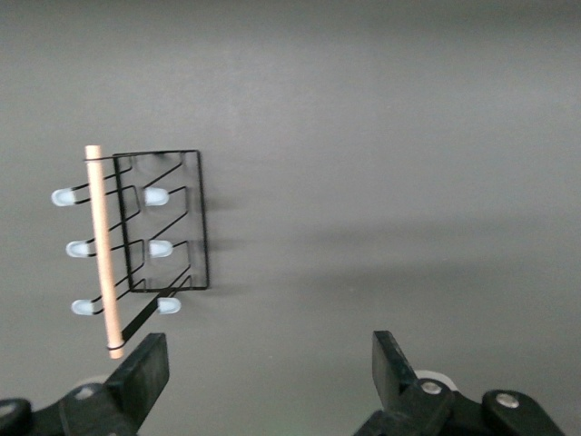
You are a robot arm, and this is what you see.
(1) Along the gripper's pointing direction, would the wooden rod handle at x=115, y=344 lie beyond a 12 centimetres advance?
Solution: yep
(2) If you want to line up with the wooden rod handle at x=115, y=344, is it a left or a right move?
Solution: left
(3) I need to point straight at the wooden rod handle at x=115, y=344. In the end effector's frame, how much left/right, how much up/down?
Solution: left by 20.3 centimetres / down by 10.7 centimetres
